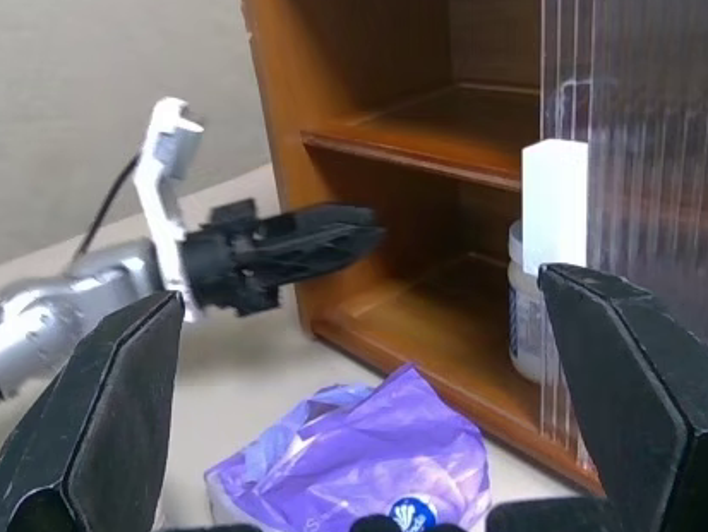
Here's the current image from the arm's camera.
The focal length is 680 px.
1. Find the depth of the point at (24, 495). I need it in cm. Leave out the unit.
6.3
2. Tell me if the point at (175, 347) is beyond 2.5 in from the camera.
Yes.
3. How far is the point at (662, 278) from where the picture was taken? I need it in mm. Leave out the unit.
307
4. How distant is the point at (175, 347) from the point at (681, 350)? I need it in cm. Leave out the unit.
7.1
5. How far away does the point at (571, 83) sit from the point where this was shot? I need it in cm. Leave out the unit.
29.3
